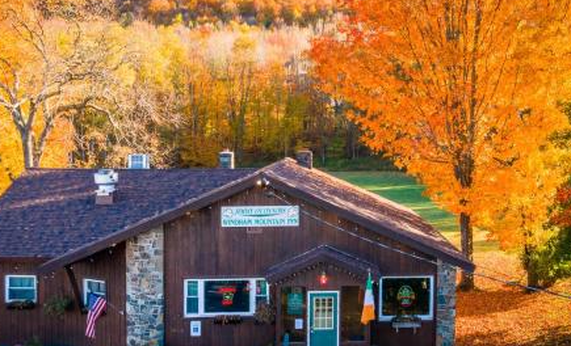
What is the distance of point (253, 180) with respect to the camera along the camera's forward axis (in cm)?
1638

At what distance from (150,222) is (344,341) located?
5831 mm

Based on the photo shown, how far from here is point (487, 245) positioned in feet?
121

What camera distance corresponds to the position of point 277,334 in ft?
54.1

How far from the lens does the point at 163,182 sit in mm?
20232

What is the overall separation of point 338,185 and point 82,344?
9.41 metres

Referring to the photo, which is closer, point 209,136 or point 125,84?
point 125,84

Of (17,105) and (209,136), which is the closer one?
(17,105)

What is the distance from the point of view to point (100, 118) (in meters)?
44.9

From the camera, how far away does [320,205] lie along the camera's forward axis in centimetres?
1654

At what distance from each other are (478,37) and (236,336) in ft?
38.5

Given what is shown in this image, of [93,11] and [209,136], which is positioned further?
[209,136]

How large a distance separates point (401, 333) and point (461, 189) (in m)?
6.03

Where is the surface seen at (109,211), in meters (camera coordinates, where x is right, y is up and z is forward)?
(-5.25, -1.16, 18.81)

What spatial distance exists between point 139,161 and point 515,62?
12.5m

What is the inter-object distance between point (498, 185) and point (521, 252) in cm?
514

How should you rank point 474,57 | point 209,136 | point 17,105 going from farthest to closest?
point 209,136, point 17,105, point 474,57

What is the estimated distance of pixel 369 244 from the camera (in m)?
17.1

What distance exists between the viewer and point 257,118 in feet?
223

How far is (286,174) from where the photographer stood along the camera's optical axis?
18.7m

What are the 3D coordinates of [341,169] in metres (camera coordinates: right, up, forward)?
(6.18, 0.36, 71.57)

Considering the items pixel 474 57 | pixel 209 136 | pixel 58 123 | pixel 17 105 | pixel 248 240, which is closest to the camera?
pixel 248 240

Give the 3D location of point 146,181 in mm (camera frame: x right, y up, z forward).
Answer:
(-4486, -276, 20402)
